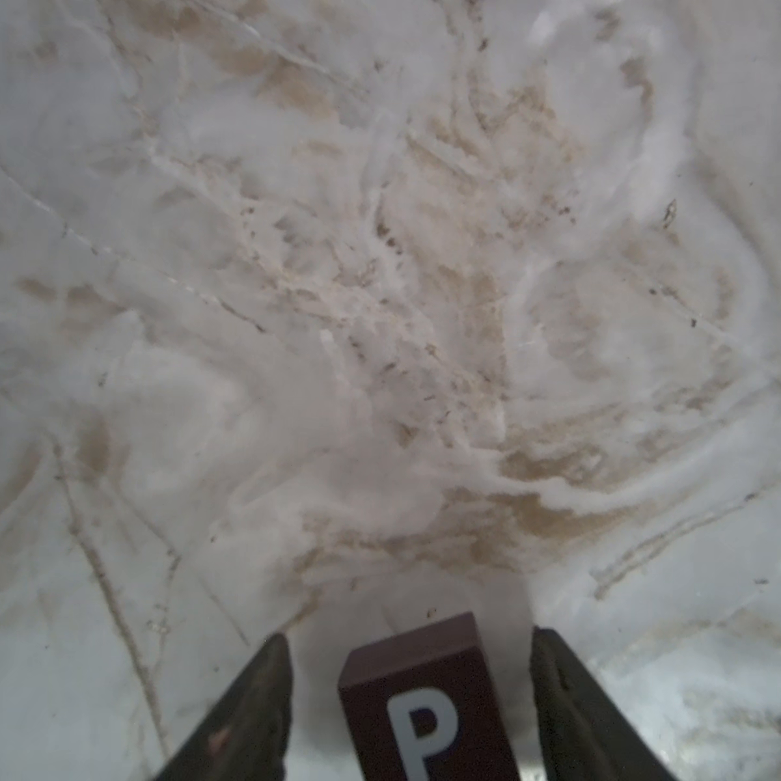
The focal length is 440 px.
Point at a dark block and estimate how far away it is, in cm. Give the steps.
Pixel: (416, 681)
Endpoints: (352, 737), (494, 696)
Apparent span = √((494 - 352)² + (737 - 696)²) = 148 px
Physical span ≈ 2.9 cm
Distance = focal length · physical span / apparent span = 440 · 2.9 / 148 = 8.6 cm
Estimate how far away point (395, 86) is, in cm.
10.4
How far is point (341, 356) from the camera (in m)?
0.103
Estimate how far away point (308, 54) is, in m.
0.106
